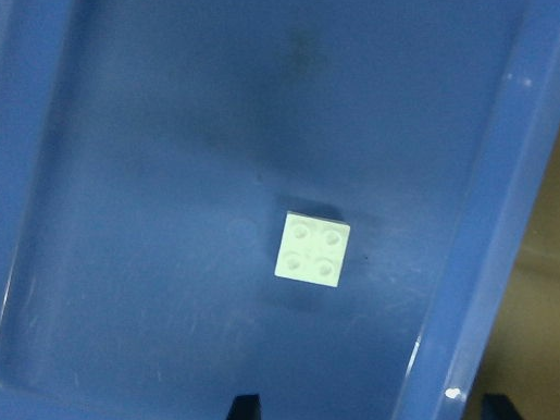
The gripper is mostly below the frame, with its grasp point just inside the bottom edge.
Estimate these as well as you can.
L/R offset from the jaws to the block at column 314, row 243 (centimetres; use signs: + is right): -2.3
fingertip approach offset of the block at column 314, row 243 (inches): 3.8
